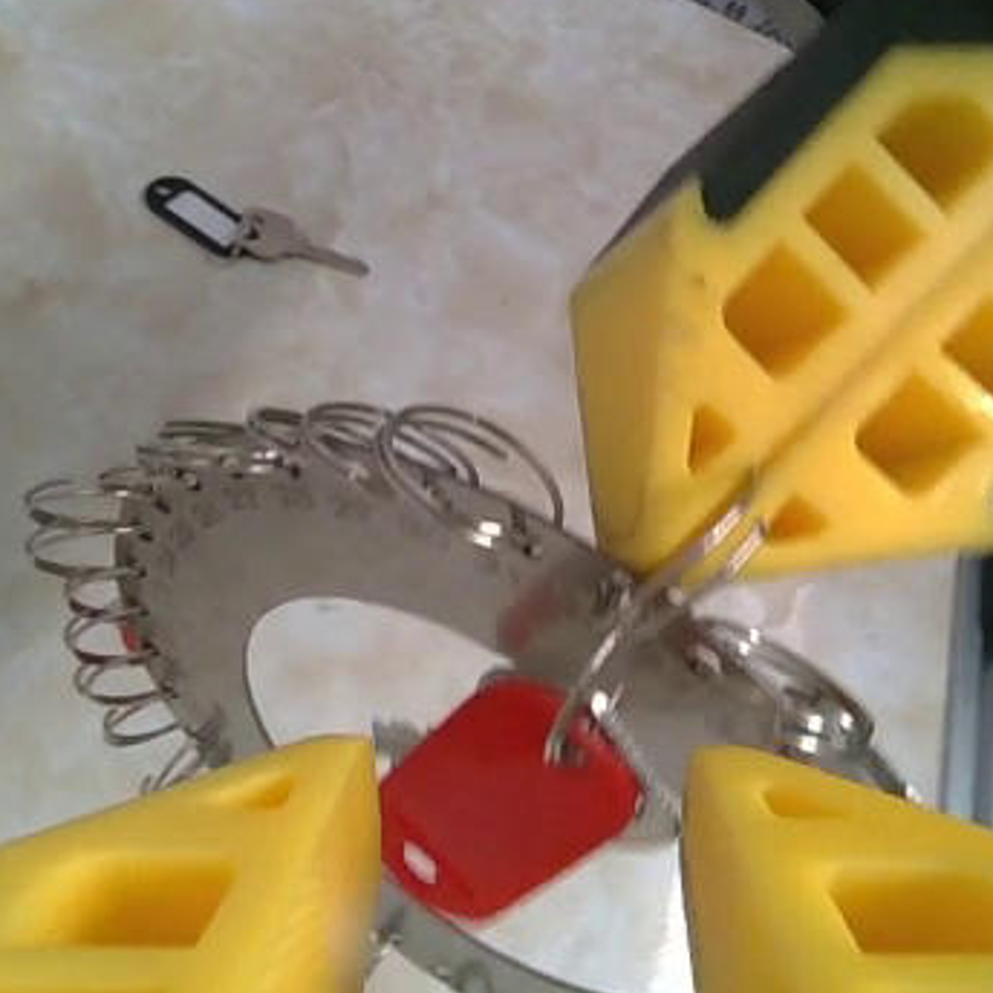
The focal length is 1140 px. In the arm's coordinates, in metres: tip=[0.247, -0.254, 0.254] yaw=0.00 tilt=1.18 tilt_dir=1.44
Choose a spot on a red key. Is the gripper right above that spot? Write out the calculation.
Red key: at (489, 821)
Going straight down, the gripper lands: below the picture
Gap right in the picture ≈ 0.007 m
Gap up in the picture ≈ 0.011 m
Picture right, in the arm's axes = (cos(yaw), sin(yaw)) = (cos(0.00), sin(0.00)) = (1.000, 0.000)
Picture up, in the arm's axes = (-sin(yaw), cos(yaw)) = (0.000, 1.000)
Move = gap right × picture right + gap up × picture up = 0.007 × (1.000, 0.000) + 0.011 × (0.000, 1.000) = (0.007, 0.011) m
New position = tip + move = (0.247, -0.254) + (0.007, 0.011) = (0.254, -0.243) m
Length of the move = √(0.007² + 0.011²) = 0.013 m
Lined up (within 0.02 m)? 0.013 < 0.02, so yes
